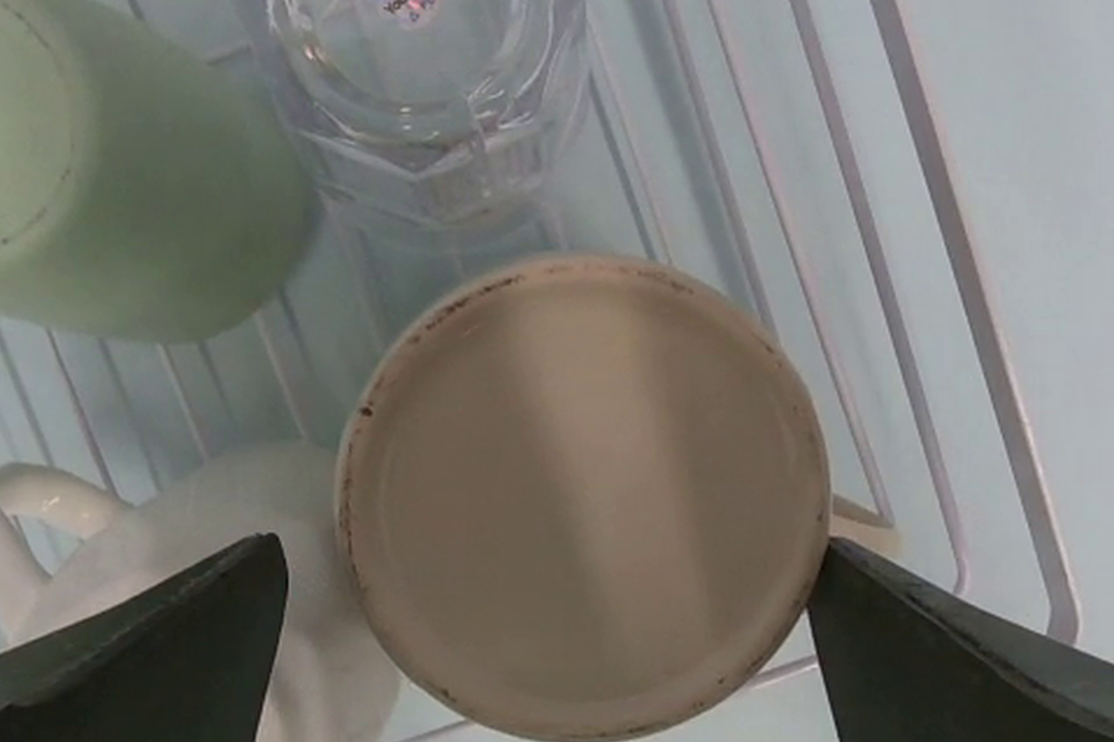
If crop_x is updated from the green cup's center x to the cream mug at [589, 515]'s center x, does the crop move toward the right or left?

right

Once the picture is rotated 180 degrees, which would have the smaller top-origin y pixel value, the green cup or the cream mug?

the cream mug

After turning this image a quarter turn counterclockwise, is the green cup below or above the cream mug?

below

